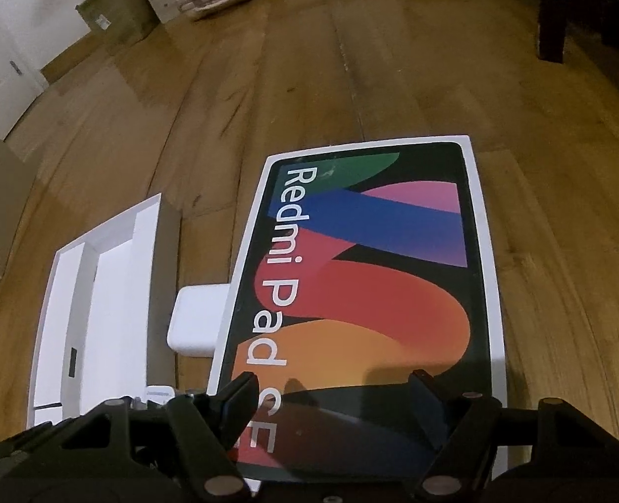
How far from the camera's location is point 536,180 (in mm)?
272

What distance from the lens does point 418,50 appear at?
45.1cm

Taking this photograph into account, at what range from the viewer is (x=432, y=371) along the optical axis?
177mm

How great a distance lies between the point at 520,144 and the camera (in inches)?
11.85

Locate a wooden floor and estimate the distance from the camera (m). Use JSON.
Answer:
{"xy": [388, 75], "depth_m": 0.424}

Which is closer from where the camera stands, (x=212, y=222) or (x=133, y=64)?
(x=212, y=222)

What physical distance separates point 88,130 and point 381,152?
681mm

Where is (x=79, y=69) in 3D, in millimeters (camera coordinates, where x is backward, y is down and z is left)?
(-1228, -819, 989)

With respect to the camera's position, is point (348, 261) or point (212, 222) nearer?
point (348, 261)

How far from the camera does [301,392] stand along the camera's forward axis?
0.628ft

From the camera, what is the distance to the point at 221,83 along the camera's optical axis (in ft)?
1.79

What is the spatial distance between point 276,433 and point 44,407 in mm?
246

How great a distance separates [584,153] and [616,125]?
85mm

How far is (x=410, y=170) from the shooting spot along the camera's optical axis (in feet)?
0.85

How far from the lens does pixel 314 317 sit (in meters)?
0.22

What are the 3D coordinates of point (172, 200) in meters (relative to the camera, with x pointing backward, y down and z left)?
(-0.398, -0.060, 0.155)

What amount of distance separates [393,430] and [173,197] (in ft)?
1.13

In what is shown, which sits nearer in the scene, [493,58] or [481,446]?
[481,446]
